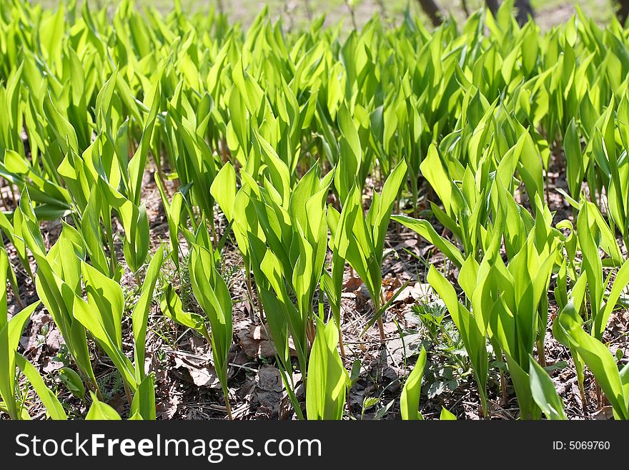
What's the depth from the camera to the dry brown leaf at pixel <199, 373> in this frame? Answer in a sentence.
The dry brown leaf at pixel <199, 373> sits 1.003 metres from the camera.
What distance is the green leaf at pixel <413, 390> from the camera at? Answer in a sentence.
Measured from the camera, the green leaf at pixel <413, 390> is 0.791 metres away.
